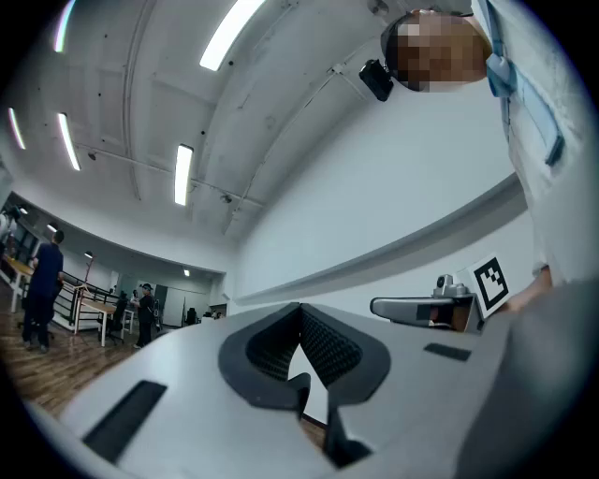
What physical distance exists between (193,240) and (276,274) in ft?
8.991

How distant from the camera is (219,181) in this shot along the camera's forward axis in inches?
91.82

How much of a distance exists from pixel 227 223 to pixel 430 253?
3587 mm

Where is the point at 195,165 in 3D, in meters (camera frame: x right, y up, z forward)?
(-1.851, 1.291, 2.028)

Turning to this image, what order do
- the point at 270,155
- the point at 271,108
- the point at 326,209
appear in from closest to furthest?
the point at 326,209
the point at 271,108
the point at 270,155

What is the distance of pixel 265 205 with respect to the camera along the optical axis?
2685mm

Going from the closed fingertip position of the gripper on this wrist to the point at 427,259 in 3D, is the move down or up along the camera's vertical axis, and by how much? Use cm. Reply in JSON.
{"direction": "down", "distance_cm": 7.8}

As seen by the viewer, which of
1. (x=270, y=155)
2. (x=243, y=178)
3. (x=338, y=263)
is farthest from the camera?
(x=243, y=178)

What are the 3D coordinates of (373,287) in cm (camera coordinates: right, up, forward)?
(51.3, -34.6, 86.6)

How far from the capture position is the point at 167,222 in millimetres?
2714

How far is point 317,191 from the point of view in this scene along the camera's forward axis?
1448 millimetres

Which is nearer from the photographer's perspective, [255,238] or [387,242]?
[387,242]

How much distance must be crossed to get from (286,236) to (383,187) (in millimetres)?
1148

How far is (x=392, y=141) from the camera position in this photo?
0.847 m

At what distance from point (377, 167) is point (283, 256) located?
129.0 centimetres

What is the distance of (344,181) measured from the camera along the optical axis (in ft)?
3.820

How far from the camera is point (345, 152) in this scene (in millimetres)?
1253

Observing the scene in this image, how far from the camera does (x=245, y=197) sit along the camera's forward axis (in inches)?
95.95

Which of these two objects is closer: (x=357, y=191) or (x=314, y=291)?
(x=357, y=191)

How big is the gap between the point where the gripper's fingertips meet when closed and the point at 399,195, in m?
0.941

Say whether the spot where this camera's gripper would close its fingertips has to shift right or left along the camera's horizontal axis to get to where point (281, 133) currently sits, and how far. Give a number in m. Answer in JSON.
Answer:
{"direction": "left", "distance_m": 0.225}

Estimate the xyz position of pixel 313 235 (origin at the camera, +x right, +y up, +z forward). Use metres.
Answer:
(0.134, 0.017, 1.304)

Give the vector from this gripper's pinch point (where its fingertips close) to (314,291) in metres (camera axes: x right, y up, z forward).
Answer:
(0.146, -0.464, 1.175)

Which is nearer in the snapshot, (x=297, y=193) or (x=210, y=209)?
(x=297, y=193)

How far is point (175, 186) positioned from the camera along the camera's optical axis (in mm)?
1721

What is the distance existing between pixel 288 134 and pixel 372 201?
153.8cm

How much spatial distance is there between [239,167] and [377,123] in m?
2.110
